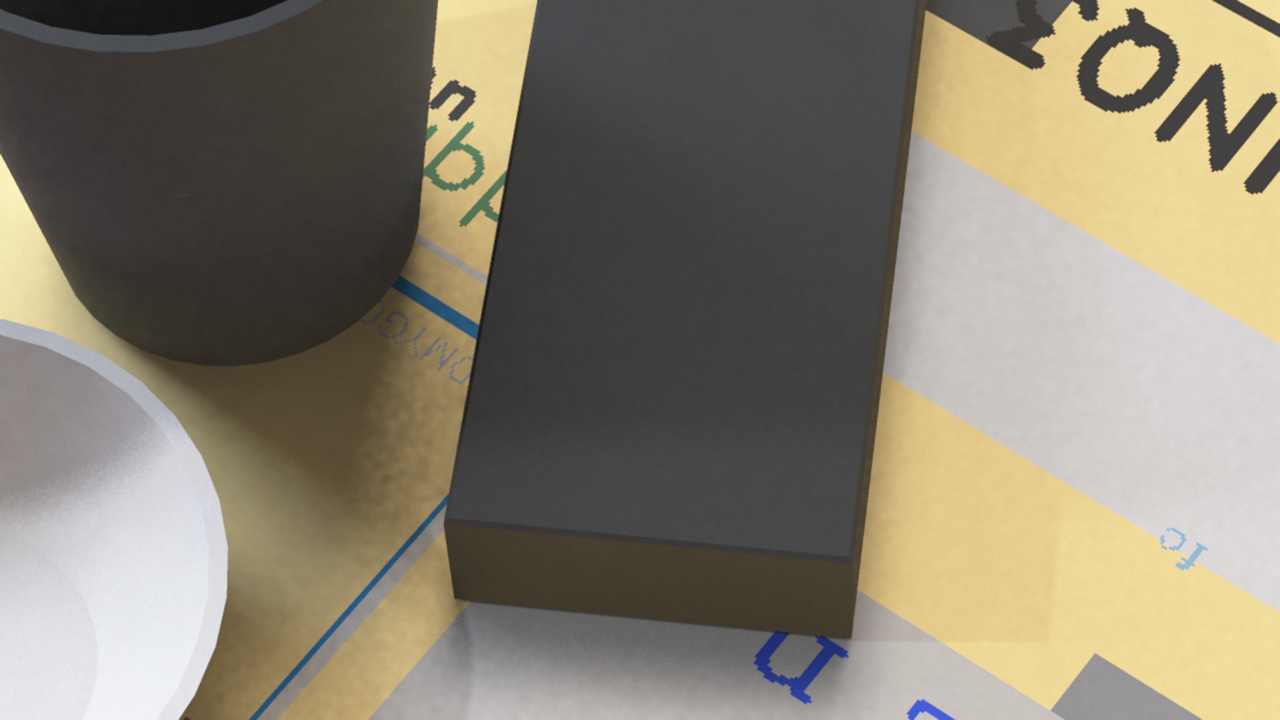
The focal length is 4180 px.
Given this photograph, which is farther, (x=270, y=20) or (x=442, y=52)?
(x=442, y=52)

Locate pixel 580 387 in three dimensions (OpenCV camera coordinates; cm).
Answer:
(-1.0, 0.4, 67.7)

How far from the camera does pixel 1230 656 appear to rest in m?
0.676

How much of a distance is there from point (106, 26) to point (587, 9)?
0.274 ft

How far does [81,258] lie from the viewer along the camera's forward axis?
69.0 cm

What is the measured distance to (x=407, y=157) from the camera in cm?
68.8

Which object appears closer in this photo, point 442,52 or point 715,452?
point 715,452

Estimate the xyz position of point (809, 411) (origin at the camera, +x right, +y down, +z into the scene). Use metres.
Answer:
(0.027, 0.008, 0.673)

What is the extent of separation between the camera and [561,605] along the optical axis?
683 millimetres

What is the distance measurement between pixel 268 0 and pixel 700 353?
0.108 metres

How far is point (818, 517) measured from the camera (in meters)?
0.662

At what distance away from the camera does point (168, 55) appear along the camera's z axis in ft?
2.016

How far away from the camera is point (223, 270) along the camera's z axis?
0.679 m

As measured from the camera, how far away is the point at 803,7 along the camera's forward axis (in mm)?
716

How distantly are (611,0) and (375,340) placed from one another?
0.071 m

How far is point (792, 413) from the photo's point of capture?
0.673m

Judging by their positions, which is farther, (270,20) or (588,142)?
(588,142)

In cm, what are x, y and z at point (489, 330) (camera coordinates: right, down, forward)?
(-2.5, -0.5, 68.3)

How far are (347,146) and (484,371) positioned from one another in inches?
1.78

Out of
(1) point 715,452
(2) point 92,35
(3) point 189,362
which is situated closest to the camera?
(2) point 92,35

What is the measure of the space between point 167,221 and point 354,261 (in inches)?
1.70

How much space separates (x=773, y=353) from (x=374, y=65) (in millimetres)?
83

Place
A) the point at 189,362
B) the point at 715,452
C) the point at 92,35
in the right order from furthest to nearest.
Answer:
the point at 189,362
the point at 715,452
the point at 92,35
